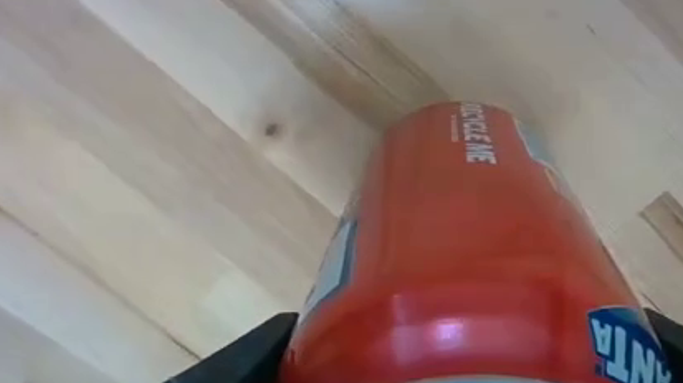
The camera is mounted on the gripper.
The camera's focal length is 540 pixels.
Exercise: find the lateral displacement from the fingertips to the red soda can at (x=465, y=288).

Left: 0.5 centimeters.

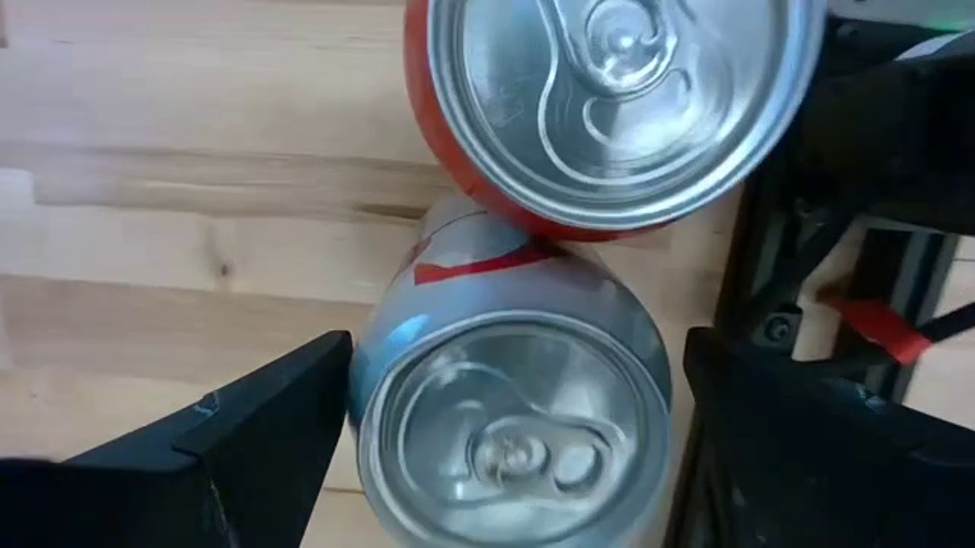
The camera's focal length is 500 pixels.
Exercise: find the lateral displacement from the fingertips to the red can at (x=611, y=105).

Right: 0.8 centimeters.

